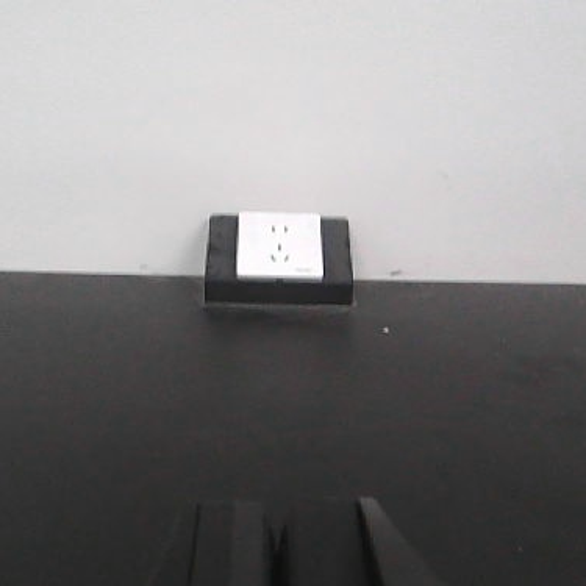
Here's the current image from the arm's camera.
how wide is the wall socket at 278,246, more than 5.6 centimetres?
yes
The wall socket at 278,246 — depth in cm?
approx. 77.6 centimetres
